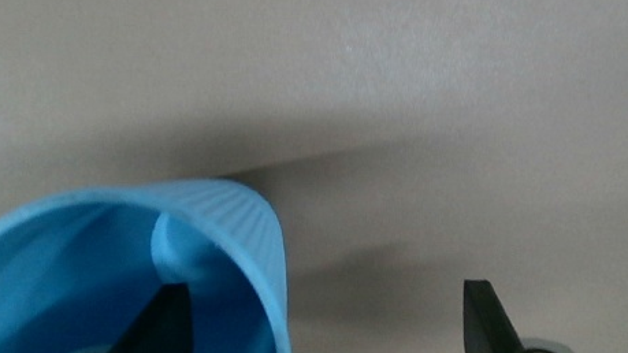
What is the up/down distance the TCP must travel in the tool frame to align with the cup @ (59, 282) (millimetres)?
up: 5 millimeters
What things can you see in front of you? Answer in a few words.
A blue cup on a plain greyish-beige surface, and the gripper's dark fingertips.
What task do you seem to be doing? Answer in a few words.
Possibly picking up or placing a cup.
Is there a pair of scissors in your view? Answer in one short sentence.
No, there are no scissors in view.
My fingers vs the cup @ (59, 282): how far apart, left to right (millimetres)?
left: 82 millimeters
